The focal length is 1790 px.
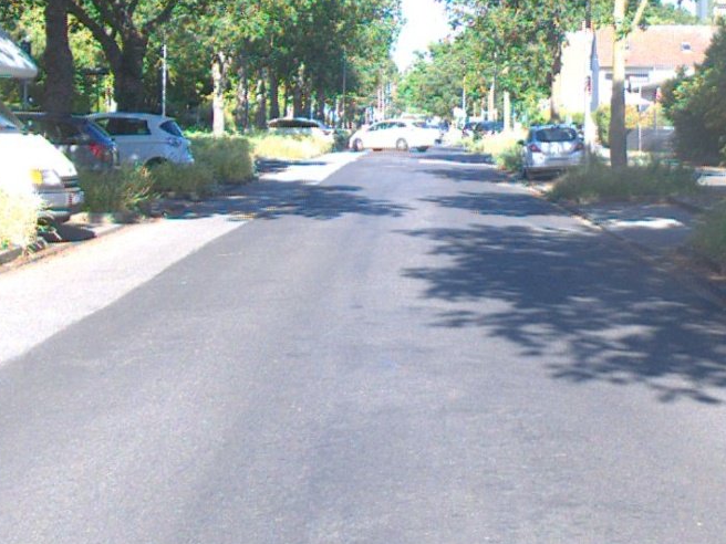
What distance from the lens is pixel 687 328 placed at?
1397 centimetres

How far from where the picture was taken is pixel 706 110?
57536mm

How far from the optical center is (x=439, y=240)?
76.7 ft

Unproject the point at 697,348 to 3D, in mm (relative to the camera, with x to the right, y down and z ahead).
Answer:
(2423, 528, 12933)

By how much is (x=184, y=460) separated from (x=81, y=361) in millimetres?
3625

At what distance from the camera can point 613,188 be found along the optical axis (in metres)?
35.6

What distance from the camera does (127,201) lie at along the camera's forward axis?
27.2 m

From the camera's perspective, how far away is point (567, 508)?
728 cm

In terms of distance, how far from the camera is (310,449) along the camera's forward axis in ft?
28.0

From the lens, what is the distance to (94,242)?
77.8 ft

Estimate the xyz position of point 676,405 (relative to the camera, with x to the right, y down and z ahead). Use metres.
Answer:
(1.75, 0.71, 10.00)

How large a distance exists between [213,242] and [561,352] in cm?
1171

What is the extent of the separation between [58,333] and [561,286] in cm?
576

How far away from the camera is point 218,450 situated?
852 centimetres

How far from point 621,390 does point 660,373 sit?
0.89 meters

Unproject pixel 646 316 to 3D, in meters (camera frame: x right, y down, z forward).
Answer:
(2.38, 0.36, 14.99)
